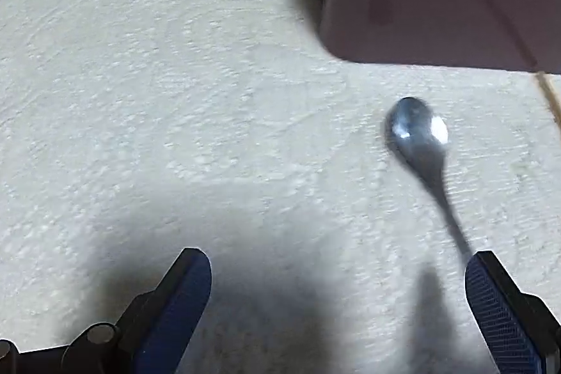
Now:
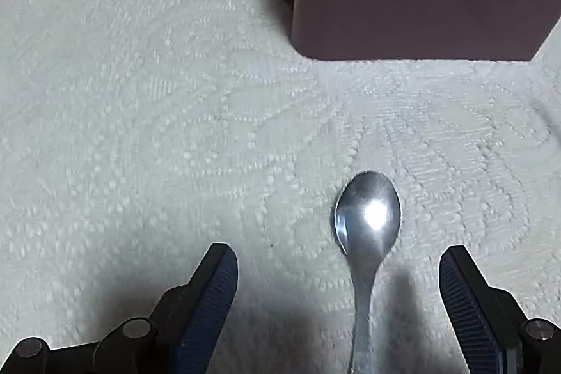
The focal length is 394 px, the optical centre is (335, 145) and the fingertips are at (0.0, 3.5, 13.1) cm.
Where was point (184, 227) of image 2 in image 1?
[195, 240]
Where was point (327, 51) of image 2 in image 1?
[359, 52]
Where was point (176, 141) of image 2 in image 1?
[191, 143]
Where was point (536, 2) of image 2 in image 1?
out of view
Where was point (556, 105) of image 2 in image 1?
out of view
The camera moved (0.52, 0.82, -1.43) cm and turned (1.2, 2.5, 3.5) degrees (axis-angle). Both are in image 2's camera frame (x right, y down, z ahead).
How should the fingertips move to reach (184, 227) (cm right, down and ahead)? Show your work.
Match in image 1: (195, 240)
Lens distortion: large, but it has little effect on this depth
With the camera's turn undone = (195, 240) rotated by (-1.2, -2.5, -3.5) degrees = (181, 260)
Shift in y = 260 - 227 = 33 px
Pixels from centre = 260 - 145 = 115 px
Depth = (focal length · move down - pixels from centre · move ahead) / shift = (394 · 0.82 - 115 · (-1.43)) / 33 = (323.08 - (-164.45)) / 33 = 487.53 / 33 = 14.8 cm
Right of the camera ≈ -6.1 cm
Down from the camera ≈ 3.3 cm
From the fingertips = (right, down, depth) - fingertips = (-6.1, 3.3, 14.8) - (0.0, 3.5, 13.1) = (-6.1, -0.2, 1.7) cm
Would the fingertips close on that exact spot? no
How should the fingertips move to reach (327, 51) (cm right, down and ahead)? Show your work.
Match in image 1: (359, 52)
Lens distortion: small
With the camera's turn undone = (359, 52) rotated by (-1.2, -2.5, -3.5) degrees = (336, 60)
Shift in x = 336 - 327 = 9 px, too small to triangulate
Depth ≈ 20.8 cm
Right of the camera = (x - centre x) · depth / focal length = (327 - 335) · 20.8 / 394 = -0.4 cm
Down from the camera = (y - centre y) · depth / focal length = (51 - 145) · 20.8 / 394 = -5.0 cm
From the fingertips = (right, down, depth) - fingertips = (-0.4, -5.0, 20.8) - (0.0, 3.5, 13.1) = (-0.4, -8.5, 7.7) cm
Would the fingertips close on that exact spot? no
